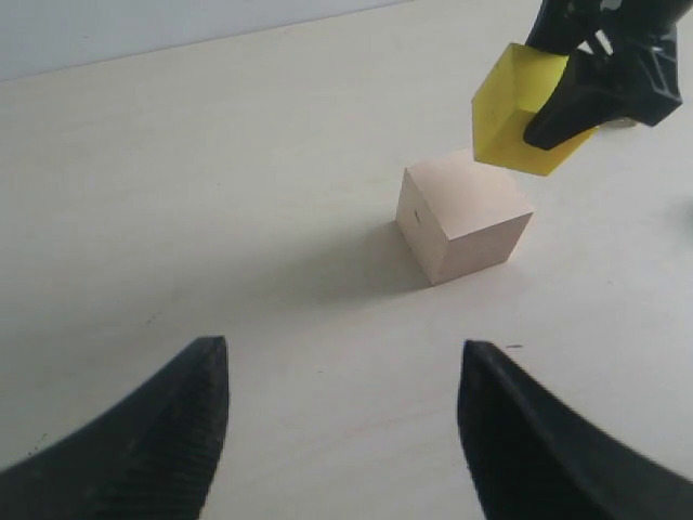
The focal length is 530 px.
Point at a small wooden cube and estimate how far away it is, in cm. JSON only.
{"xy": [462, 211], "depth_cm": 42.6}
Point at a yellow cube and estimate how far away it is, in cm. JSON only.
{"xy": [523, 78], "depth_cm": 32.7}
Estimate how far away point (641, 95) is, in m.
0.269
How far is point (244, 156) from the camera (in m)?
0.556
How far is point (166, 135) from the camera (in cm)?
56.9
